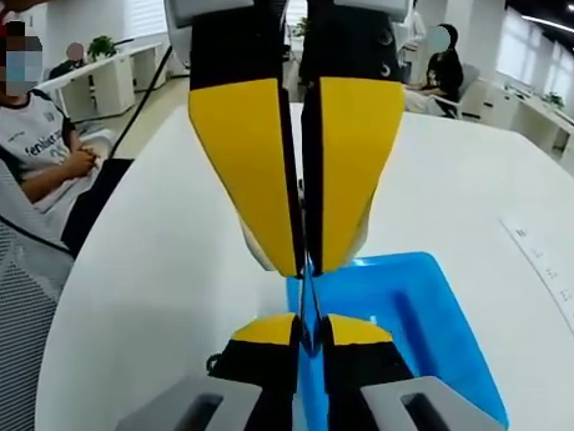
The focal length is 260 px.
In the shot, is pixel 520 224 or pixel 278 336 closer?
pixel 278 336

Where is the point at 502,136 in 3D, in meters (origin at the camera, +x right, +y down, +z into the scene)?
(0.679, -0.241, 0.604)

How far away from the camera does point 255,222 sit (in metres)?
0.059

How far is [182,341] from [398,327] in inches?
7.04

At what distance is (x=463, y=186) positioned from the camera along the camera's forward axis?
1.204 feet

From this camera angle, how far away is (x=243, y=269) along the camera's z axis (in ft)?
0.806

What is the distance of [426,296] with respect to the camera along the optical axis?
18.8 centimetres

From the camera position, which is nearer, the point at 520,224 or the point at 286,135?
the point at 286,135

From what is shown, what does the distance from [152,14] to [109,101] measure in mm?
1884

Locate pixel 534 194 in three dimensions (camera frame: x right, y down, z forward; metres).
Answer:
(0.507, -0.033, 0.364)

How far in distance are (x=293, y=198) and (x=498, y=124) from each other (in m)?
3.300

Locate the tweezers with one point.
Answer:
(306, 297)

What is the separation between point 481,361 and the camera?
0.392 feet

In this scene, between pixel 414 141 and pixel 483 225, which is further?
pixel 414 141

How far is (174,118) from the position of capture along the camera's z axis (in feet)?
1.754

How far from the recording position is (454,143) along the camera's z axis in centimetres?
50.5

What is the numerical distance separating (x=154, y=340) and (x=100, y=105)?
144.57 inches

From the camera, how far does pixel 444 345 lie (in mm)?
156
